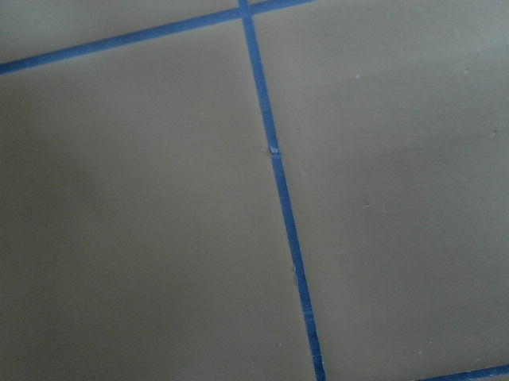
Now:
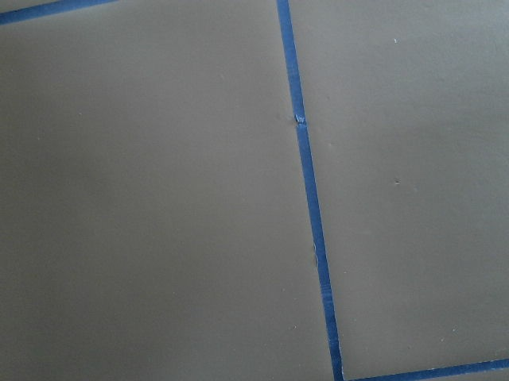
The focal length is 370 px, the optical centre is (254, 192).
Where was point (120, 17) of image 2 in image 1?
[107, 65]
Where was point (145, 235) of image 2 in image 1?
[135, 262]
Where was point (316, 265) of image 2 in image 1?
[296, 285]
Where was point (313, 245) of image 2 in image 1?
[292, 266]
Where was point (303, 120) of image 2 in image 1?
[277, 151]
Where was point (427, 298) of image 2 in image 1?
[402, 313]
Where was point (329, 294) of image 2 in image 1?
[310, 312]
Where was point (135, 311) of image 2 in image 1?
[128, 335]
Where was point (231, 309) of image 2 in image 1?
[218, 329]
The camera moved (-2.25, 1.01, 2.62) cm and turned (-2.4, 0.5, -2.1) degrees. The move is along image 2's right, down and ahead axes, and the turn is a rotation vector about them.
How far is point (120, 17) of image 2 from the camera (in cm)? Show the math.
Match in image 1: (107, 65)
Lens distortion: small
With the camera's turn undone = (107, 65) rotated by (2.4, -0.5, 2.1) degrees = (106, 41)
Disparity in y = 41 - 17 = 24 px
Pixels from centre = 41 - 192 = -151 px
Depth = (focal length · move down - pixels from centre · move ahead) / disparity = (370 · 1.01 - (-151) · 2.62) / 24 = (373.7 - (-395.62)) / 24 = 769.32 / 24 = 32.1 cm
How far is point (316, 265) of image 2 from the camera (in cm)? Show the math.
Match in image 1: (296, 285)
Lens distortion: small
With the camera's turn undone = (296, 285) rotated by (2.4, -0.5, 2.1) degrees = (289, 270)
Disparity in x = 289 - 316 = -27 px
Pixels from centre = 289 - 254 = 35 px
Depth = (focal length · move right - pixels from centre · move ahead) / disparity = (370 · (-2.25) - 35 · 2.62) / (-27) = (-832.5 - 91.7) / (-27) = -924.2 / (-27) = 34.2 cm
